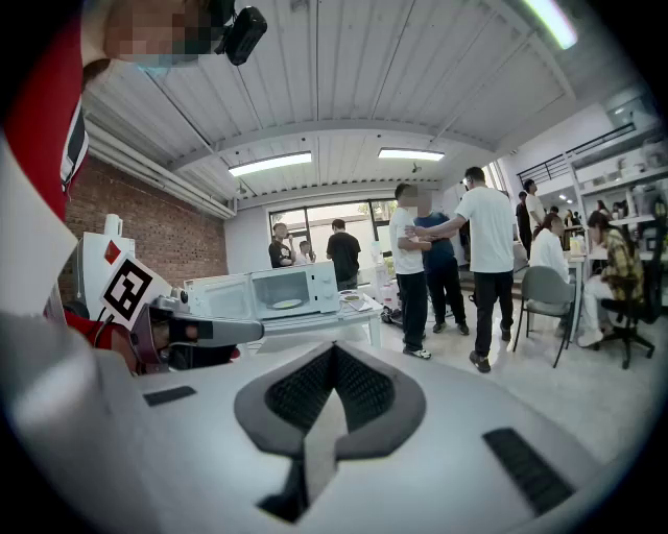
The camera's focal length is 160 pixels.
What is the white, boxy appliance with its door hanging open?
A microwave oven

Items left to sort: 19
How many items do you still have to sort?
There are 19 items left to sort.

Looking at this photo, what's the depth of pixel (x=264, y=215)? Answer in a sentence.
Judging by eye, pixel (x=264, y=215) is 3.48 m from the camera.

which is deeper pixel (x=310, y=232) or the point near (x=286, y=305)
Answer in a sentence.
Of pixel (x=310, y=232) and the point near (x=286, y=305), the one sitting further away is pixel (x=310, y=232).

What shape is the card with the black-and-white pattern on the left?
It is square.

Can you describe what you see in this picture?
A wide-angle view from a gripper shows a busy workshop-like room with a brick wall, a white microwave with its door open, and several people standing or sitting around.

